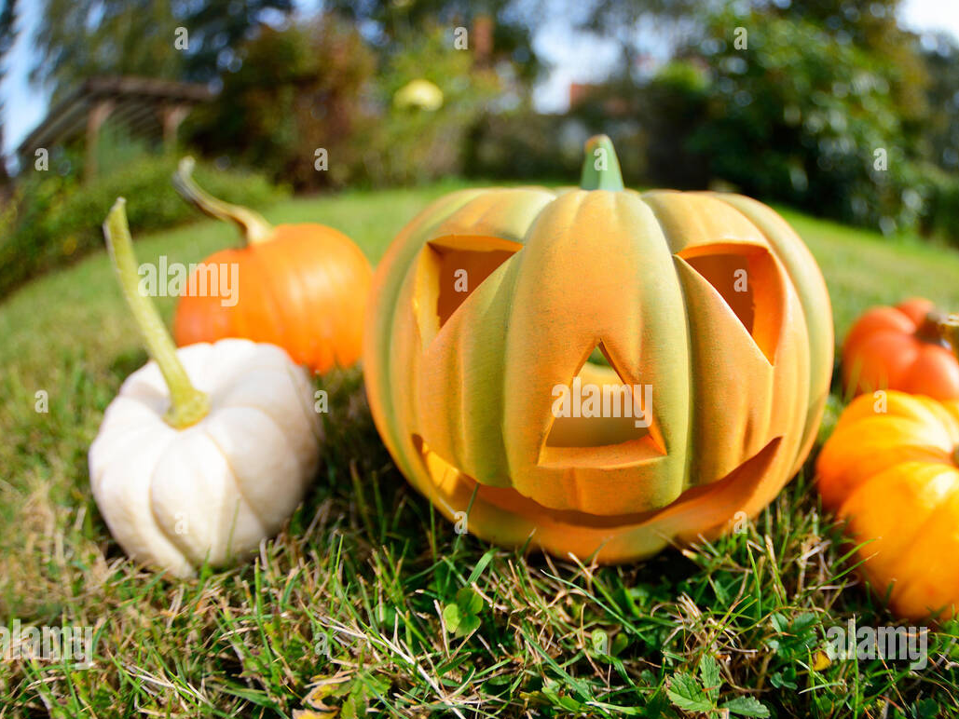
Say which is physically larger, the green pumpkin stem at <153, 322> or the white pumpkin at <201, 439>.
the white pumpkin

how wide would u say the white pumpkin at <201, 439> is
roughly 7.7 centimeters

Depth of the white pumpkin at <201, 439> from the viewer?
roughly 26.4 centimeters

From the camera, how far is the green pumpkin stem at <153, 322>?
roughly 27.5 centimeters

